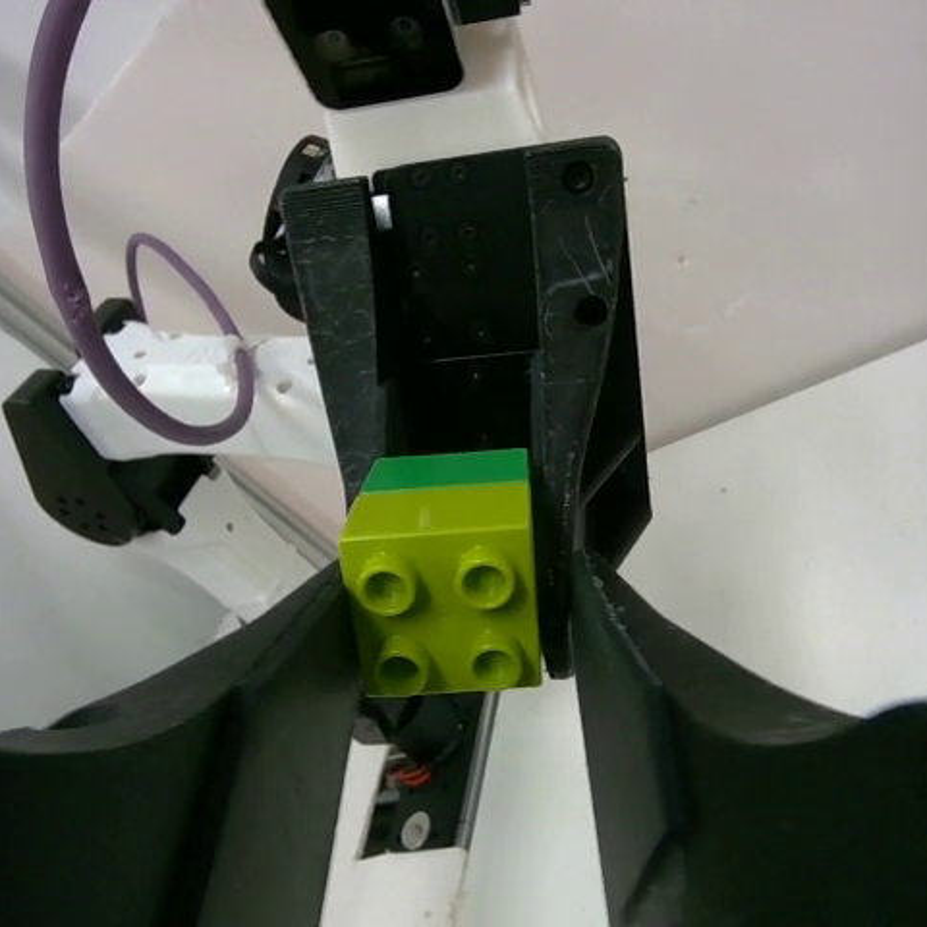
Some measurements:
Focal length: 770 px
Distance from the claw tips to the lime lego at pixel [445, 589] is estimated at 2 centimetres.
